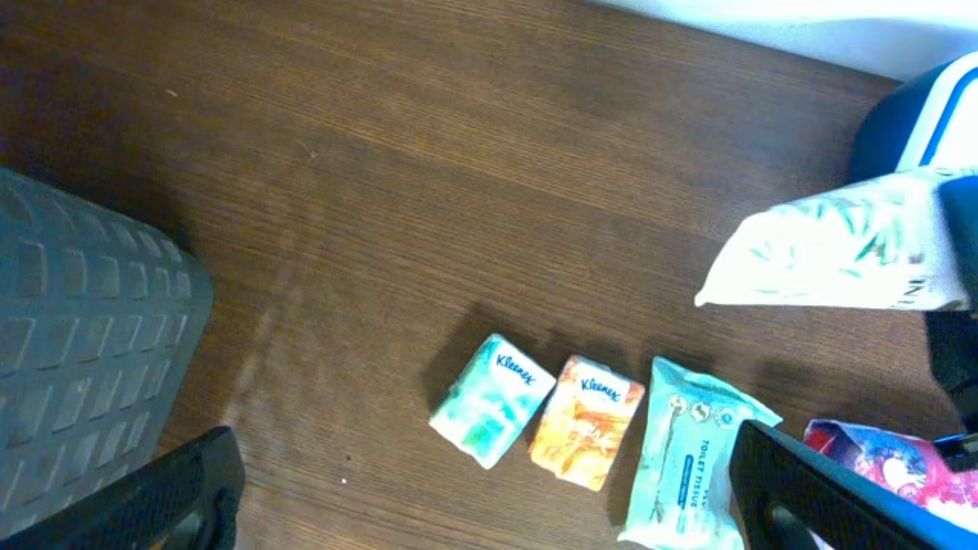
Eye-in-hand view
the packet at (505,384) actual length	3 inches.
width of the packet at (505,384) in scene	2 inches.
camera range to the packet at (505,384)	13 inches.
